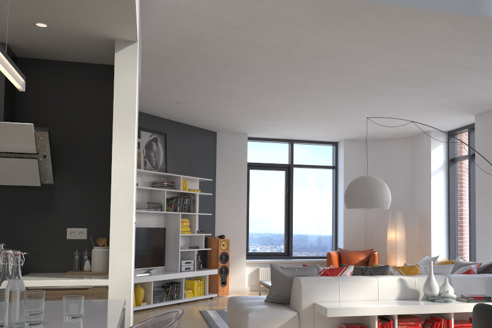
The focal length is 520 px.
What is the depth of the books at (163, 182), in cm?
826.8
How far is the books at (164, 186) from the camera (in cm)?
827.3
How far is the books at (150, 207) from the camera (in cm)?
797.0
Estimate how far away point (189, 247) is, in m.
8.700
